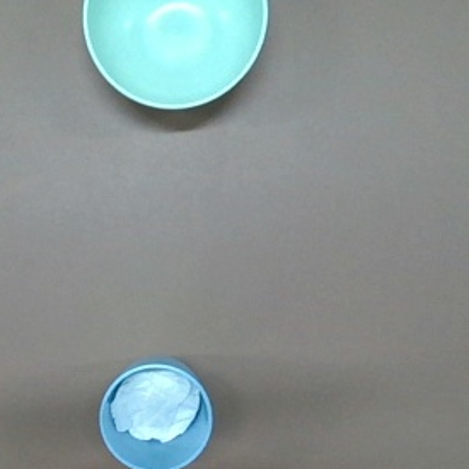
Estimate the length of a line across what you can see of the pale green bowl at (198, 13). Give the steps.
Actual span ≈ 13.6 cm
Edges: (84, 13), (266, 13)
Span in pixels = 266 − 84 = 182 px
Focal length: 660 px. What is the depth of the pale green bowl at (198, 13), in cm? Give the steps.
Depth = focal length × actual span / span in pixels = 660 × 13.6 / 182 = 49.3 cm
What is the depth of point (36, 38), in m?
0.541
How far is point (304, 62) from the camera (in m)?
0.535
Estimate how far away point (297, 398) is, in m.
0.563
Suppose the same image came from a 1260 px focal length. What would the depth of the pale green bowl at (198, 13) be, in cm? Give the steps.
Depth = focal length × actual span / span in pixels = 1260 × 13.6 / 182 = 94.2 cm
